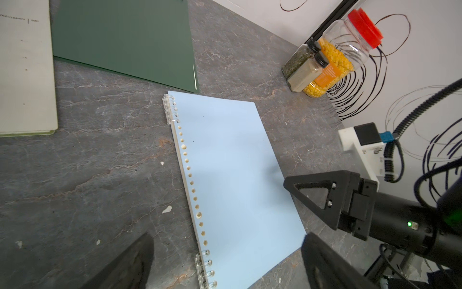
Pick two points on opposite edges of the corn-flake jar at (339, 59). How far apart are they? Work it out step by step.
True size ≈ 12.7 cm
Opposite edges: (322, 36), (350, 72)
Size in the image = sqrt((350 - 322)^2 + (72 - 36)^2) = 46 px
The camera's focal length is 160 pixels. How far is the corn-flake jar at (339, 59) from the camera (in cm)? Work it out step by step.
Distance = focal length * true size / size in the image = 160 * 12.7 / 46 = 44.2 cm
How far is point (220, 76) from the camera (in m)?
0.343
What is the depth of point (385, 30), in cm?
54.2
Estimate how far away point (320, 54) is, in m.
0.416
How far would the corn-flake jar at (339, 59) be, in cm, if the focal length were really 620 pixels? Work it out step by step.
Distance = focal length * true size / size in the image = 620 * 12.7 / 46 = 171.2 cm
